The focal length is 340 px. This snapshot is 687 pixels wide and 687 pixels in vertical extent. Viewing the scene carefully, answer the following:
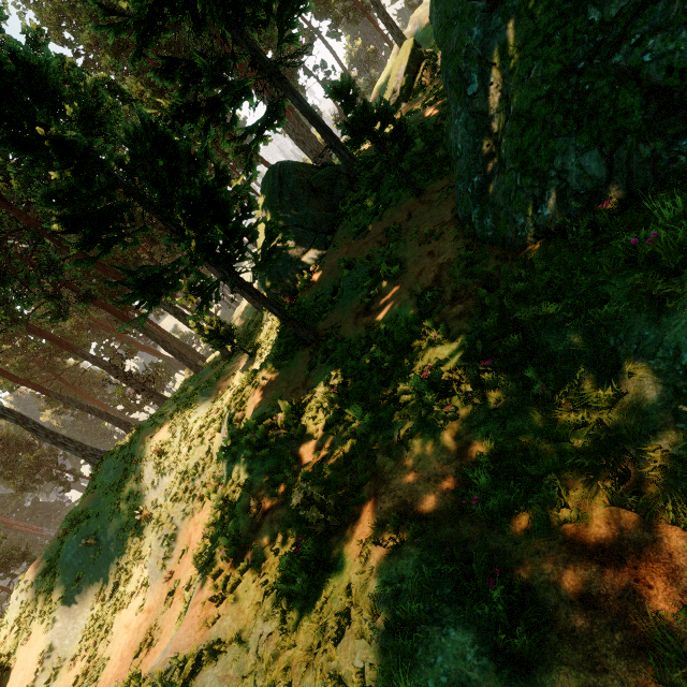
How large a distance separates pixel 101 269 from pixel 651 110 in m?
25.3

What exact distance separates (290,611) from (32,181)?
2285cm

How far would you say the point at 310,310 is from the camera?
1075 cm

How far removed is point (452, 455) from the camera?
4418mm

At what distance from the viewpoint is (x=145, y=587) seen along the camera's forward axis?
13125 millimetres

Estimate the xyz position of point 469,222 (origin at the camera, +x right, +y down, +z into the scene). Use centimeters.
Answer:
(268, -256, 729)

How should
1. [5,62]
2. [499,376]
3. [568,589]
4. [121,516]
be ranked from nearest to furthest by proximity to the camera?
[568,589] < [499,376] < [5,62] < [121,516]

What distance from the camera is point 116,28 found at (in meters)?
11.0

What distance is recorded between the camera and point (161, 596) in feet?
38.3

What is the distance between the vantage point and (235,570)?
19.0 feet

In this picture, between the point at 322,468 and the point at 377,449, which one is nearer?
the point at 377,449

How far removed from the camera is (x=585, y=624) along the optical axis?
99.0 inches

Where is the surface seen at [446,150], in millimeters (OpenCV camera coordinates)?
(3019, -5675, 10117)

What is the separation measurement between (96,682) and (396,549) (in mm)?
14721

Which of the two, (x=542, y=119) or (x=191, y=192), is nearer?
(x=542, y=119)

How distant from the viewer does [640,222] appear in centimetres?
371

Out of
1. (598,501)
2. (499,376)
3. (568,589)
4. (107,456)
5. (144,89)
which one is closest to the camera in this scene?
(568,589)

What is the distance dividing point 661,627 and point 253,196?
27.1 ft

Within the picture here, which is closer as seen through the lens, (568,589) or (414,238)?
(568,589)

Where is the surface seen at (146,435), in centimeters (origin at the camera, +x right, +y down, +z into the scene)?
(-1166, 543, 2033)

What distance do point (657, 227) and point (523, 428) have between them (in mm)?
2361

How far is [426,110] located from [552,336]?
41.8ft

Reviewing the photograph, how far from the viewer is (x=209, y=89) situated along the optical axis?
10203 millimetres
